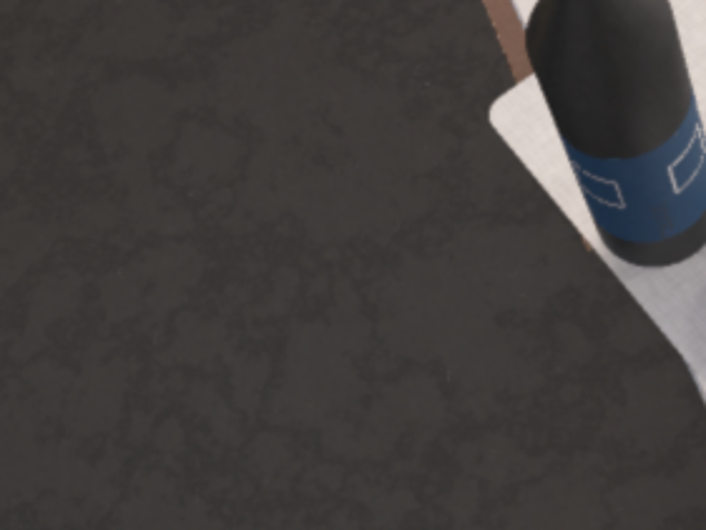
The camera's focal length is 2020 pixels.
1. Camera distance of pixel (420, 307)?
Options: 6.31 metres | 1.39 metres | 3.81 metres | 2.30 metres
2.30 metres
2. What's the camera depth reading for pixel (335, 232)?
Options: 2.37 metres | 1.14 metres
2.37 metres
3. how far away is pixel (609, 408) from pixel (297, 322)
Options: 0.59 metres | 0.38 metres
0.38 metres
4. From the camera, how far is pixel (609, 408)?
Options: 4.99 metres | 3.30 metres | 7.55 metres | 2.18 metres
2.18 metres
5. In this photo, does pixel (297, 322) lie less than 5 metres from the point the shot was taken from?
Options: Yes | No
Yes
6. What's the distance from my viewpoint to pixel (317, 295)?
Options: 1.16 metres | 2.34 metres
2.34 metres
